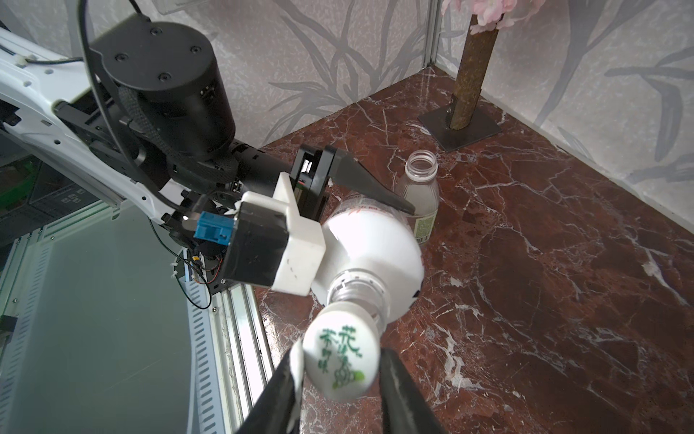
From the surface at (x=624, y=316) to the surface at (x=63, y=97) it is 72.0 centimeters.
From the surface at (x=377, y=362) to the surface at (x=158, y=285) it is 59.7 centimeters.
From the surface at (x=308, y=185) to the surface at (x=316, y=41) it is 61.6 centimeters.
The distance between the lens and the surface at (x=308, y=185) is 18.3 centimeters.
